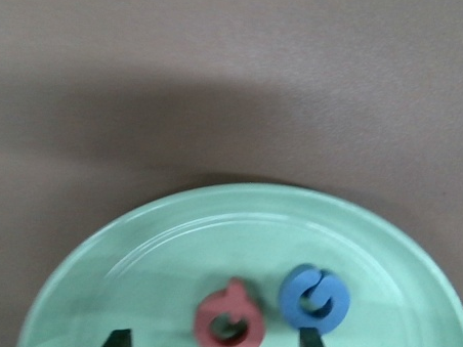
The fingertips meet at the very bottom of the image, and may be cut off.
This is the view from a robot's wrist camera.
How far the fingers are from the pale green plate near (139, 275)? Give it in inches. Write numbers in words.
Two inches

